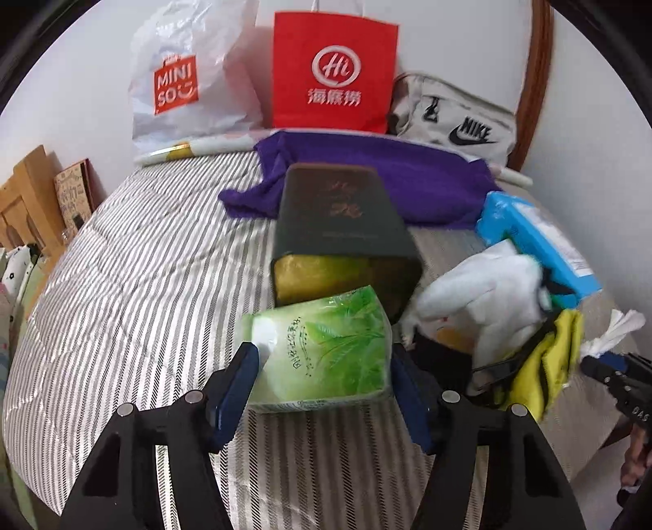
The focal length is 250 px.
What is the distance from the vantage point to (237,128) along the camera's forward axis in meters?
0.353

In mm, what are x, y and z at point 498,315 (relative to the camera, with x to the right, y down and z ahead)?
(90, 17, 104)

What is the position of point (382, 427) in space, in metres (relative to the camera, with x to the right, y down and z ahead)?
(0.033, 0.080, 0.119)

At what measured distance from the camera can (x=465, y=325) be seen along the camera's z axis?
132 millimetres

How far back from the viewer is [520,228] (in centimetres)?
18.7

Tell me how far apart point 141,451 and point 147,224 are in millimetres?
258

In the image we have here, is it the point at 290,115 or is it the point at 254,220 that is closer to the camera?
the point at 254,220

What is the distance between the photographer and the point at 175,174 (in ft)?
1.016

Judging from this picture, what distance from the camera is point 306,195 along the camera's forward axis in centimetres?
15.0

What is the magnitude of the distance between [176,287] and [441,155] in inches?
17.94

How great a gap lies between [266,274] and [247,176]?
188mm

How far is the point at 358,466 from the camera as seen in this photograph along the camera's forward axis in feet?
0.341

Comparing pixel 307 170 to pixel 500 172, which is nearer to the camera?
pixel 307 170

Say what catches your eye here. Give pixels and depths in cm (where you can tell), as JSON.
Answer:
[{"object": "striped bedspread", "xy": [135, 285], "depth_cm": 16.9}, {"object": "white soft toy", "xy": [485, 302], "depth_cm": 11.1}, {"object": "green tissue pack", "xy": [322, 351], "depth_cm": 10.3}, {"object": "dark box", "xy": [346, 228], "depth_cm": 12.7}, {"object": "white Miniso bag", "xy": [183, 78]}, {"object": "red paper bag", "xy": [334, 73], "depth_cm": 33.1}]

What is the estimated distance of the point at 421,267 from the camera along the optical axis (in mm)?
122

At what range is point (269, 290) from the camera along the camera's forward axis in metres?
0.178

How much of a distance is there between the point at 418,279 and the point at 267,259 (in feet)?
0.394

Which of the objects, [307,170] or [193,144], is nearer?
[307,170]
